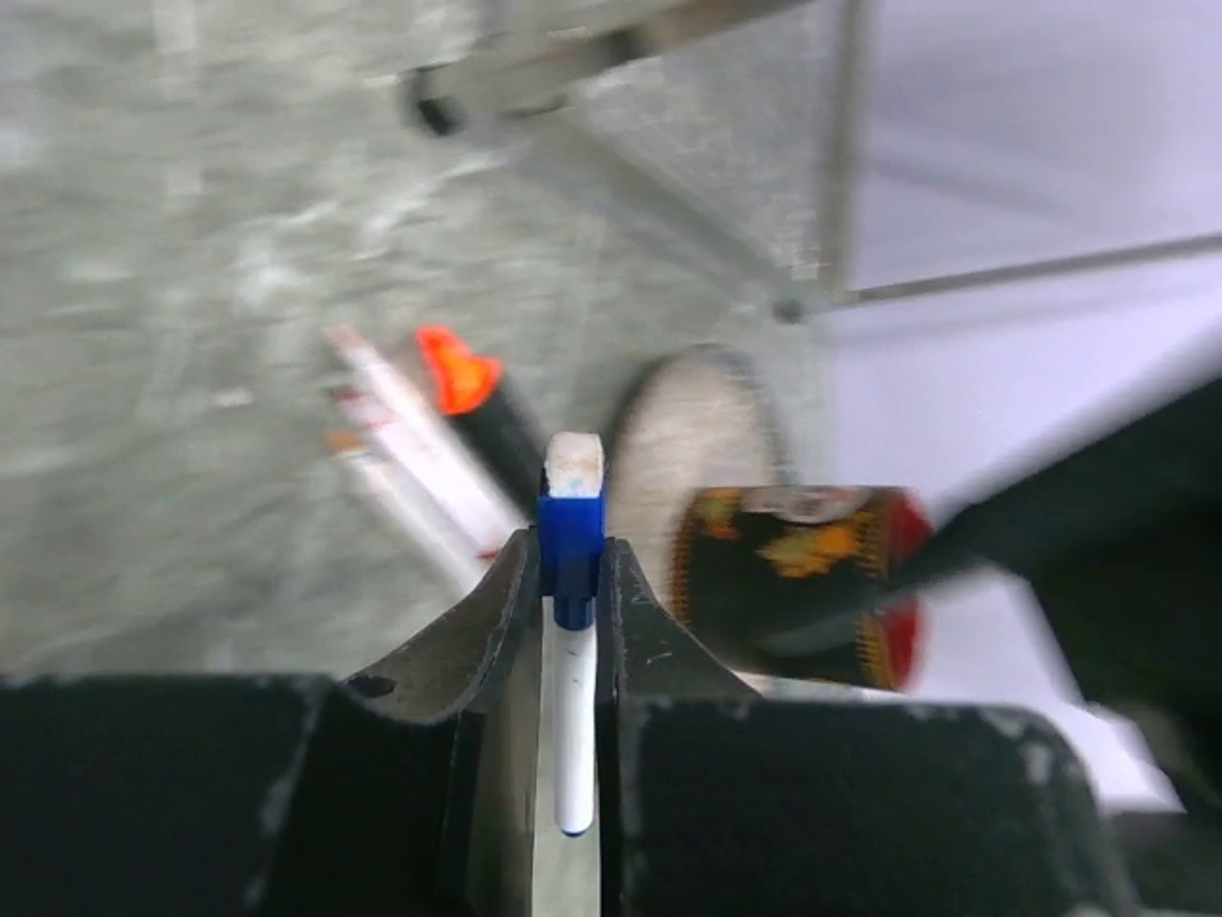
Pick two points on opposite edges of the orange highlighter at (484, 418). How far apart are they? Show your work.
Actual size ≈ 2.7 cm
Endpoints: (461, 436), (517, 393)
Size in pixels = sqrt((517 - 461)^2 + (436 - 393)^2) = 71 px
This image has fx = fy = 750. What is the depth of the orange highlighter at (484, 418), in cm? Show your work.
Distance = focal length * actual size / size in pixels = 750 * 2.7 / 71 = 28.5 cm
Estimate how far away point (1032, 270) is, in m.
0.539
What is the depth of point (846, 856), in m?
0.030
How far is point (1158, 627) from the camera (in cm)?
16.1
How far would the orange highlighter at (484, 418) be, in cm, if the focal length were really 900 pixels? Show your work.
Distance = focal length * actual size / size in pixels = 900 * 2.7 / 71 = 34.2 cm
